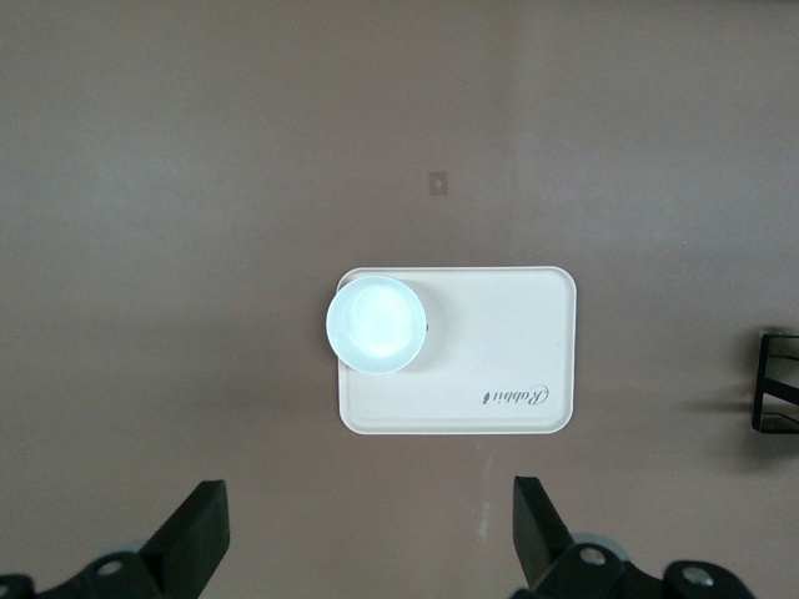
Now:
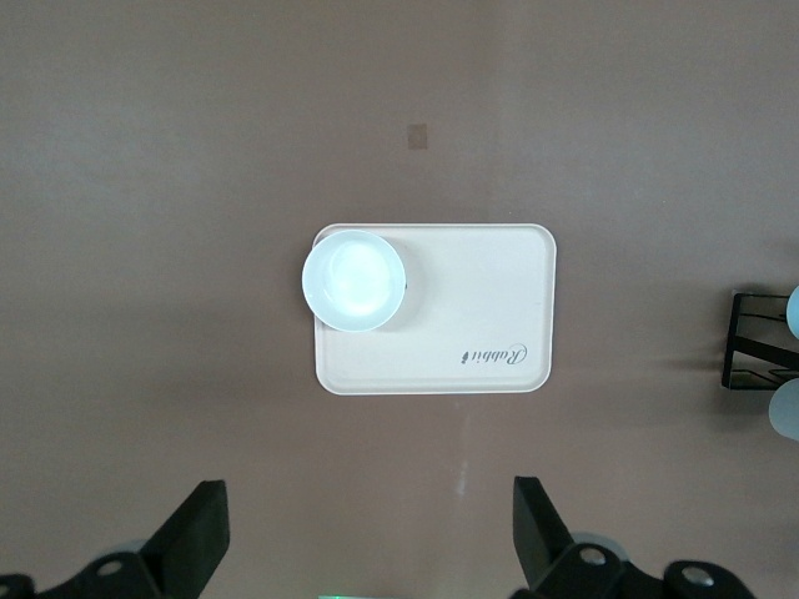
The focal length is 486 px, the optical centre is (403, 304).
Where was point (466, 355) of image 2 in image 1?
[487, 395]
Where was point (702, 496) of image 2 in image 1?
[735, 543]
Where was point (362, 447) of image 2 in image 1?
[384, 486]
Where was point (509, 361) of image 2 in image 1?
[531, 402]
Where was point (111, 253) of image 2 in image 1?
[148, 297]
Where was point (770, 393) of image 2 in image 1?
out of view
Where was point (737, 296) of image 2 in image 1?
[765, 337]
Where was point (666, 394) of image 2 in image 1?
[692, 437]
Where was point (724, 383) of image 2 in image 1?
[754, 426]
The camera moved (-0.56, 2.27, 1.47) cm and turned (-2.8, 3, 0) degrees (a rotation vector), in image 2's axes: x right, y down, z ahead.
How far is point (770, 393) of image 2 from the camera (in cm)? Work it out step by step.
Match in image 1: out of view, so can't triangulate
Depth by eye ≈ 66.3 cm
